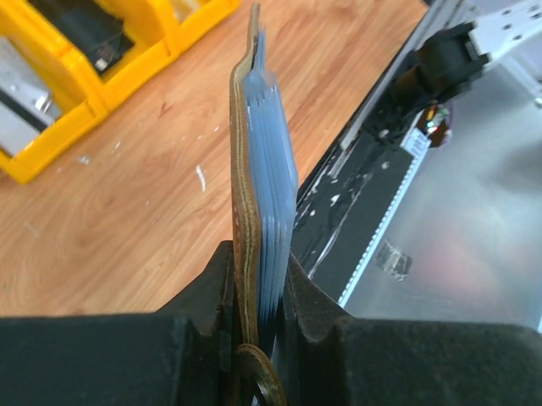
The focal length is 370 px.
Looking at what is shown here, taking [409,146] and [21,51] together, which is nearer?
[21,51]

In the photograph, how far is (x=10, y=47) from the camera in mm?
402

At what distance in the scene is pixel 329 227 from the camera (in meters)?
0.512

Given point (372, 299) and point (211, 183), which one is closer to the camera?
point (211, 183)

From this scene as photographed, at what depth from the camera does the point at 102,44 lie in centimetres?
43.4

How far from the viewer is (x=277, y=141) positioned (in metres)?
0.095

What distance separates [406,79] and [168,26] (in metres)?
0.354

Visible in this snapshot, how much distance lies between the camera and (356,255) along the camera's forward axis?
51.7 centimetres

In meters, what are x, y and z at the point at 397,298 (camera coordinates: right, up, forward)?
(0.182, -0.137, 0.527)

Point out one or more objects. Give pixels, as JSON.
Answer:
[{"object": "cards", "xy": [276, 169]}]

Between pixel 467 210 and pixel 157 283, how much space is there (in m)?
0.506

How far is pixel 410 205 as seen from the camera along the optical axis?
1.879ft

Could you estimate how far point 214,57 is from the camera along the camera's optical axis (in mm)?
504

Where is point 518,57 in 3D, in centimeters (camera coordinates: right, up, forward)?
(50.2, 29.5, 74.8)

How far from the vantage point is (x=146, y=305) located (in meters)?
0.406

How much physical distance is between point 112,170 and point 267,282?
0.385 m

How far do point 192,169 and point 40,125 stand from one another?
172 mm

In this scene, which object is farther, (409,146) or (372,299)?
(409,146)
